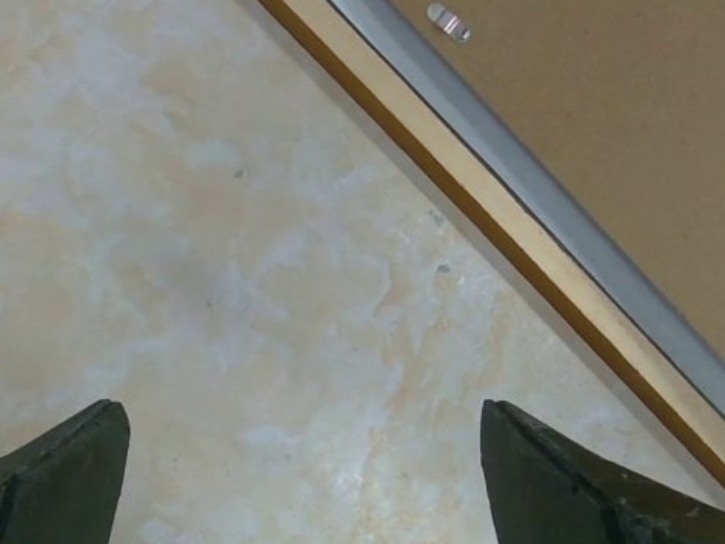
In the gripper's forward direction, the gap from the tips to the small metal clip at [447, 20] measures 24cm.
The arm's lateral step to align the jaws with the small metal clip at [447, 20] is 7cm to the right.
